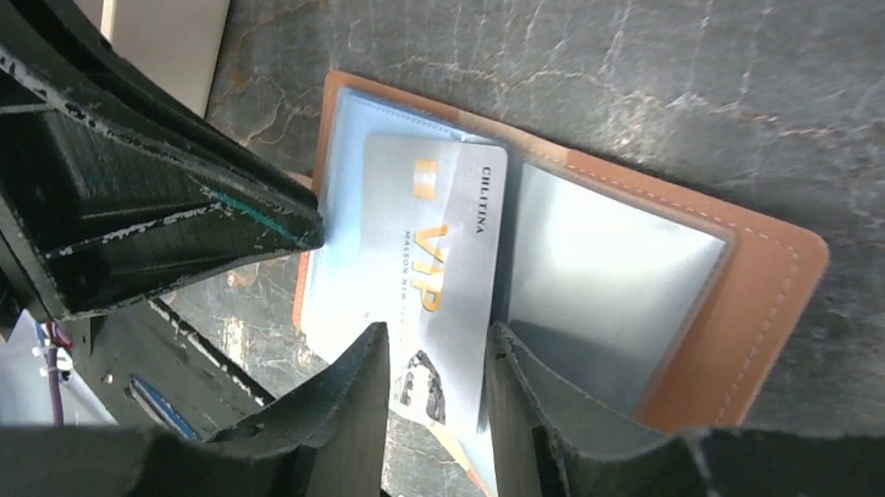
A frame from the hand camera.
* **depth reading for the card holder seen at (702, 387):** 0.13 m
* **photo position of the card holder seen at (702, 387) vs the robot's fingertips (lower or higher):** lower
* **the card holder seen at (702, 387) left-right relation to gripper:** right
